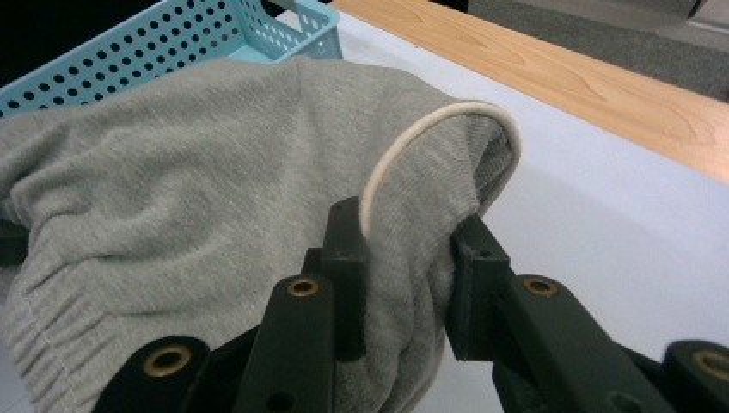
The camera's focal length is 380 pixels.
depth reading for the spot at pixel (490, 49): 40cm
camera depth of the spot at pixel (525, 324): 6cm
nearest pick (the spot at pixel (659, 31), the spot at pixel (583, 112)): the spot at pixel (583, 112)
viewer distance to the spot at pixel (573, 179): 27cm
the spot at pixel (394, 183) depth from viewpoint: 9cm
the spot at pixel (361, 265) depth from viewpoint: 8cm
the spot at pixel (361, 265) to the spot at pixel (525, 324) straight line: 3cm
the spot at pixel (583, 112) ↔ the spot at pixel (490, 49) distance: 13cm
